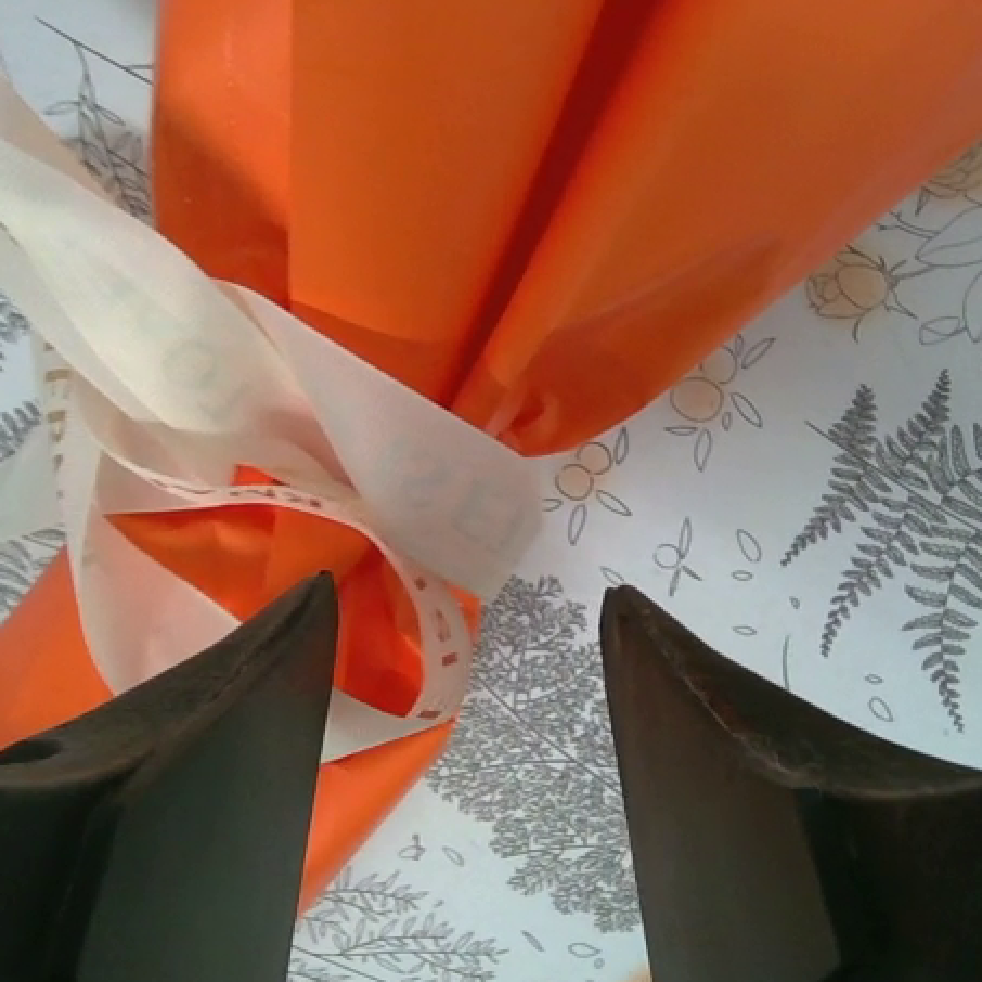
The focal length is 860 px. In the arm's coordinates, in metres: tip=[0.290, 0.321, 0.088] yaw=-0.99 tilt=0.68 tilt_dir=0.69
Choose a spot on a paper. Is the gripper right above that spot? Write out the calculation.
Paper: pixel (692, 499)
Where the gripper would land: (476, 571)
Error right in the picture ~ 0.050 m
Error up in the picture ~ 0.003 m
Picture right, in the arm's axes = (cos(yaw), sin(yaw)) = (cos(-0.99), sin(-0.99)) = (0.549, -0.836)
Picture up, in the arm's axes = (-sin(yaw), cos(yaw)) = (0.836, 0.549)
Move = error right * picture right + error up * picture up = 0.050 * (0.549, -0.836) + 0.003 * (0.836, 0.549) = (0.030, -0.040) m
Goal = tip + move = (0.290, 0.321) + (0.030, -0.040) = (0.320, 0.281) m
Distance to move = sqrt(0.030**2 + (-0.040)**2) = 0.050 m
Lined up (within 0.02 m)? 0.050 >= 0.02, so no
